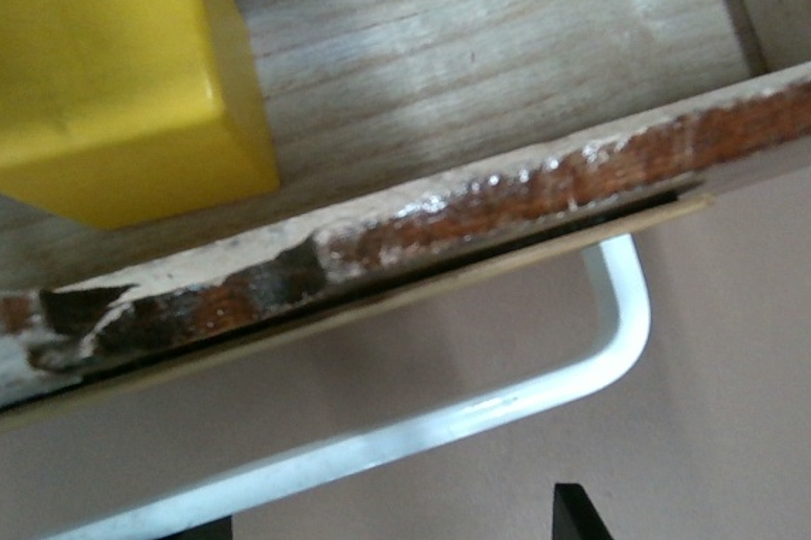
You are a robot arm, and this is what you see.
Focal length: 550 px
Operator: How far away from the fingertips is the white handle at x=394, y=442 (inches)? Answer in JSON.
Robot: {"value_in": 2.0}
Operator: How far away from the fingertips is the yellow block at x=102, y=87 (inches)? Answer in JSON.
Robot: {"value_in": 5.5}
